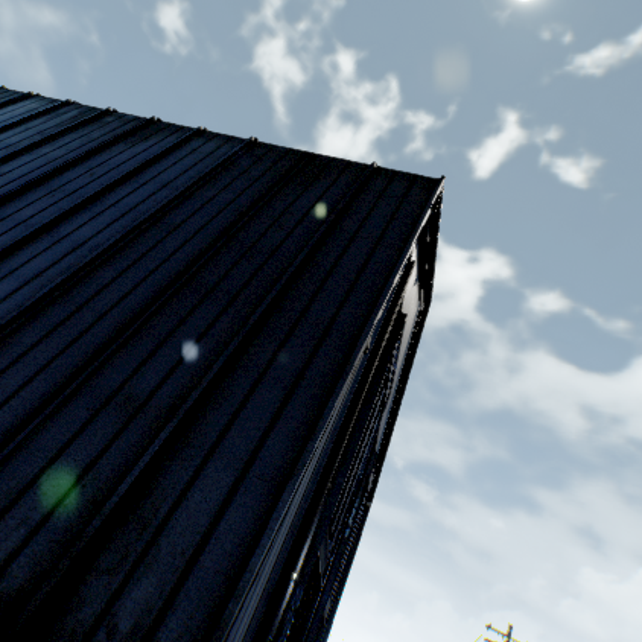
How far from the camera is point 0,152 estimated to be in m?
9.85

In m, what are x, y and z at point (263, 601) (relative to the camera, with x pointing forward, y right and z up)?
(7.52, -0.87, -4.06)

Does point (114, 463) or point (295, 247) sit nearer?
point (114, 463)

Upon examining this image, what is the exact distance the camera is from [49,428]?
5170 mm

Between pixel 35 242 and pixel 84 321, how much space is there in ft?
7.69

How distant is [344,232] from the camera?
27.6ft

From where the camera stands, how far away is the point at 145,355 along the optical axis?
6032 mm

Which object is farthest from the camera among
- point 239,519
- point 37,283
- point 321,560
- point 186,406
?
point 321,560

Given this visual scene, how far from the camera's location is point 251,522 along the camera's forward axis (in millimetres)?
4707

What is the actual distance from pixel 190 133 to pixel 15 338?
22.3ft

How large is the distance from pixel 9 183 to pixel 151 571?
27.0 feet

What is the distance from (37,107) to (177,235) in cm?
784

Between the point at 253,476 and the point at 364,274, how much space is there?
3.67m

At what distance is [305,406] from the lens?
570 centimetres

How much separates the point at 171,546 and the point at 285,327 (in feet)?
9.84

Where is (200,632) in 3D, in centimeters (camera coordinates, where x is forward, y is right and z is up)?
(405, -98, -245)

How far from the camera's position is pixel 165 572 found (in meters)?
4.32

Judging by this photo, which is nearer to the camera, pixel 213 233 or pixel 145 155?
pixel 213 233

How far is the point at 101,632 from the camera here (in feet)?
13.0

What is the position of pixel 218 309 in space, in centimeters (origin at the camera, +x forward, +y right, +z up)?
(674, -145, 17)

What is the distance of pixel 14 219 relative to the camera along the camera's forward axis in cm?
800

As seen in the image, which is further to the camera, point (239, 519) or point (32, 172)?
point (32, 172)

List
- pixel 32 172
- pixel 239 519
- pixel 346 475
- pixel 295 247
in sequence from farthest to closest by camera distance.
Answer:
pixel 346 475, pixel 32 172, pixel 295 247, pixel 239 519
